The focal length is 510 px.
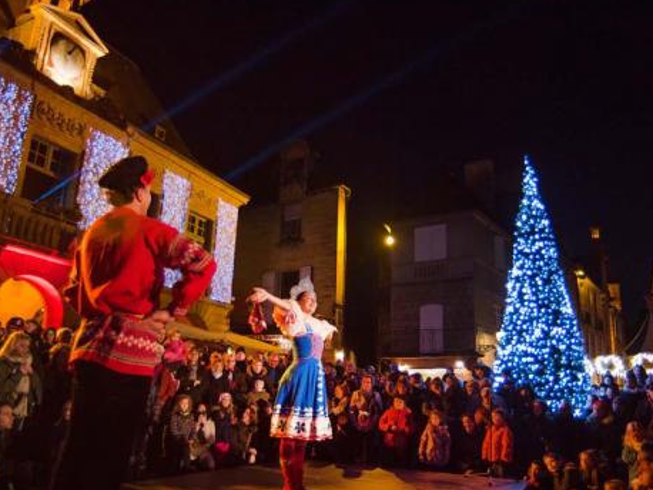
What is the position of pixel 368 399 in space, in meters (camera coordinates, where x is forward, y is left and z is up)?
(10.39, -0.88, -3.25)

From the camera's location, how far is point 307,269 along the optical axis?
2392 centimetres

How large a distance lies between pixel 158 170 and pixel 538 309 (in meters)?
13.6

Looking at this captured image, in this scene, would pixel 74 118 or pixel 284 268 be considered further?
pixel 284 268

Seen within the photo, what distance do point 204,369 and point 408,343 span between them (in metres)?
17.0

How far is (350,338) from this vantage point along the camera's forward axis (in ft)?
84.4

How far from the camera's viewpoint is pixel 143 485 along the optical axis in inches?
218

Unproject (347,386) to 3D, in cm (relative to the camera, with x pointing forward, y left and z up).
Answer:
(1121, -47, -320)

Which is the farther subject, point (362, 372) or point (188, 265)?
point (362, 372)

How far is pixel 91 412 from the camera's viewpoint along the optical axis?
8.11ft

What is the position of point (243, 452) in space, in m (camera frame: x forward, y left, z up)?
(9.00, 1.51, -3.77)

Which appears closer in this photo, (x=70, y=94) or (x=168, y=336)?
(x=168, y=336)

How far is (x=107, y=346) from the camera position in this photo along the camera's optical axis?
254 cm

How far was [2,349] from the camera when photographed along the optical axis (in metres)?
6.41

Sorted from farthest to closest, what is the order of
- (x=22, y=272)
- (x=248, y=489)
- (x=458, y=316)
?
(x=458, y=316) > (x=22, y=272) > (x=248, y=489)

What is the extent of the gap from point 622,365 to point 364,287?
633 inches

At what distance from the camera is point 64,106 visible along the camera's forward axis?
15.3 metres

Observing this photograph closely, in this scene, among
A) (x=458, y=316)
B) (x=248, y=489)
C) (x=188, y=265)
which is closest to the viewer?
(x=188, y=265)

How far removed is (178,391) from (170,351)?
2.63 feet

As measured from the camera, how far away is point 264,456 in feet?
32.1

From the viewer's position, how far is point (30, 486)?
239 inches

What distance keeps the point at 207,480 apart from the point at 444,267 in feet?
67.1

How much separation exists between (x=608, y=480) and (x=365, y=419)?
177 inches
